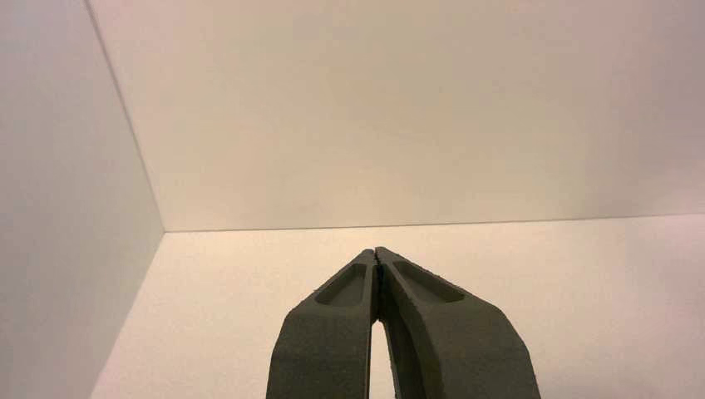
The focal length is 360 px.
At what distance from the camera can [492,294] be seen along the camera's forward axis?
1.890 feet

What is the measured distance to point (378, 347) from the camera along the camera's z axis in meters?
0.498
